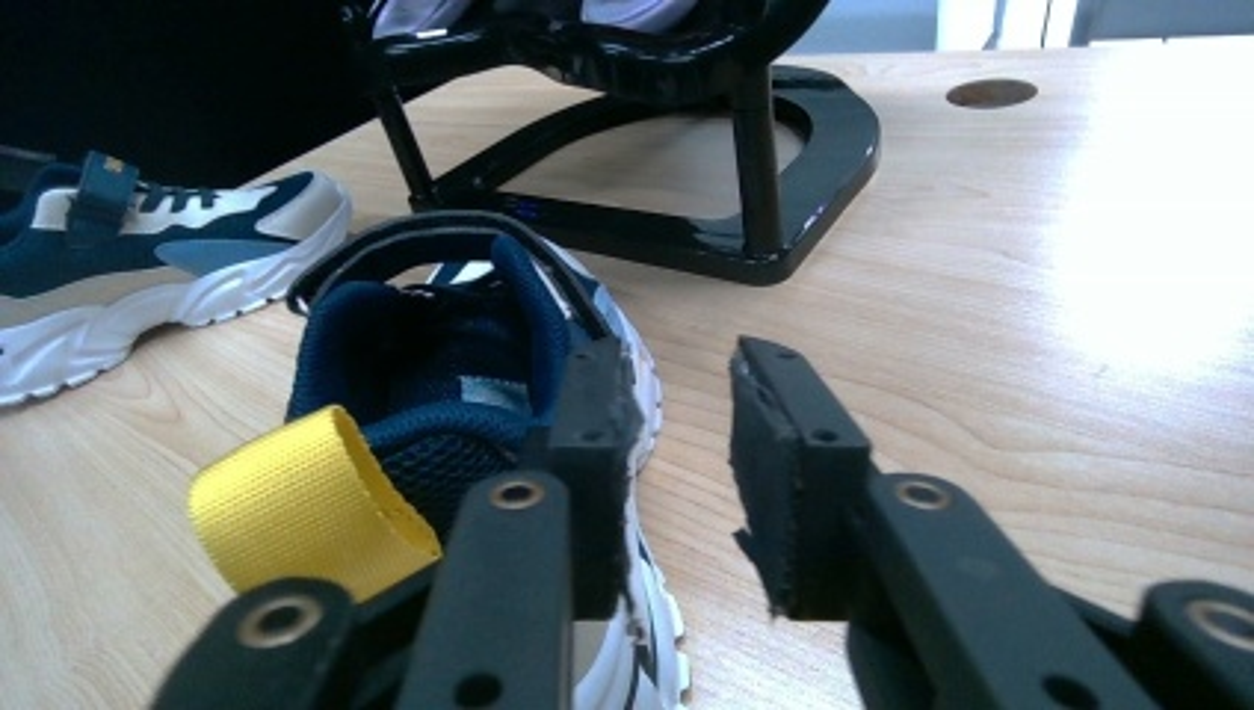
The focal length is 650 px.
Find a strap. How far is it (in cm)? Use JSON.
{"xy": [107, 184], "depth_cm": 32.0}
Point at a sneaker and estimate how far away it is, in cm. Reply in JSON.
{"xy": [131, 255], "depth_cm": 33.3}
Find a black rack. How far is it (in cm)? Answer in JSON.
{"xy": [693, 69], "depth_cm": 23.0}
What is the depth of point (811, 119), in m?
0.389
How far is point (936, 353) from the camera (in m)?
0.232
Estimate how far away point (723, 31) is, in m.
0.226
